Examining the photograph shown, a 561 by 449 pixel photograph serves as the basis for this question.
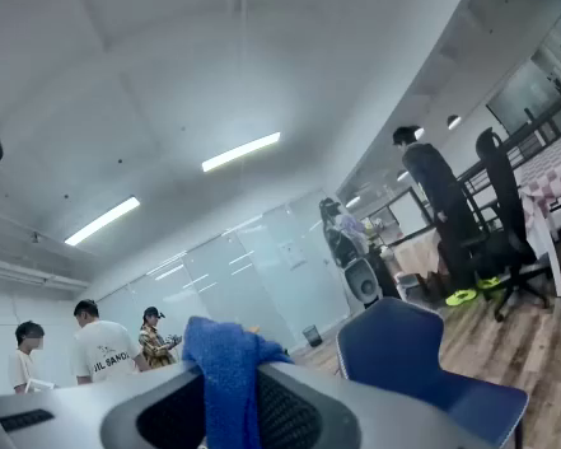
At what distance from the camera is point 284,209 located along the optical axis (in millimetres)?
3832

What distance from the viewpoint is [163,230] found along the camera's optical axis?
124.75 inches

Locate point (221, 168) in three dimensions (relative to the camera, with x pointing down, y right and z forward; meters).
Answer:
(-1.105, -1.081, 3.580)

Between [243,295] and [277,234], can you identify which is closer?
[243,295]

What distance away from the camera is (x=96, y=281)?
246.9 centimetres

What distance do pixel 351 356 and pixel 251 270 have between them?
275.1 cm

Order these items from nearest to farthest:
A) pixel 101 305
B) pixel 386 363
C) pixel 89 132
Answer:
pixel 386 363 < pixel 89 132 < pixel 101 305

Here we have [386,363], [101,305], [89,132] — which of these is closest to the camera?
[386,363]

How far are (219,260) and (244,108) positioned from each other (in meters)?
2.573

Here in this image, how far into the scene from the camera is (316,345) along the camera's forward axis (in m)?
2.602

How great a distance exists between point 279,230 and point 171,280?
216.1cm

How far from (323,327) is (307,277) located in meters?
0.906

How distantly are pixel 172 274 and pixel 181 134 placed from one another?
7.662 feet

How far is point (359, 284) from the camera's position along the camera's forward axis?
1976 mm

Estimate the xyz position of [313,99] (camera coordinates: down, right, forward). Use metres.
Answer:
(-2.336, 0.684, 3.487)

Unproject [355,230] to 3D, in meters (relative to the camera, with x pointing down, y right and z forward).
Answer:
(0.054, 0.832, 2.150)

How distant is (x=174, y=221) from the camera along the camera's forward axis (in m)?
3.285

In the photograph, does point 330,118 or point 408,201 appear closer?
point 408,201

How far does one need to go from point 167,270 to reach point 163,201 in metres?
1.392

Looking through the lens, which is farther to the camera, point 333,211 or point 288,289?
point 288,289

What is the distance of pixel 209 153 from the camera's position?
3206 mm

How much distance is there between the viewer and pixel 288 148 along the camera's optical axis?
413.2cm

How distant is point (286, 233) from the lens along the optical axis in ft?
11.844
